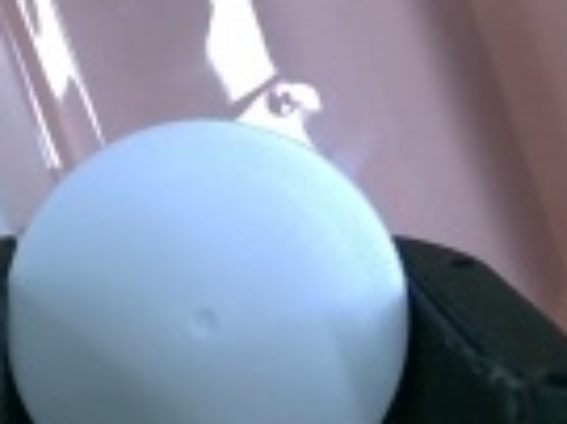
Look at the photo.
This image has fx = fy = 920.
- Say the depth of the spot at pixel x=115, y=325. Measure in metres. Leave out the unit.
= 0.087
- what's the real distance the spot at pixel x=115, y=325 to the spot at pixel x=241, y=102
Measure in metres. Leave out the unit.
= 0.228
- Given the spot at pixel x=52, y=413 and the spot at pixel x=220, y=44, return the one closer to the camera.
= spot at pixel x=52, y=413
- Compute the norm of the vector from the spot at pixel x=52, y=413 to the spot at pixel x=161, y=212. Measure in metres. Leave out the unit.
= 0.022
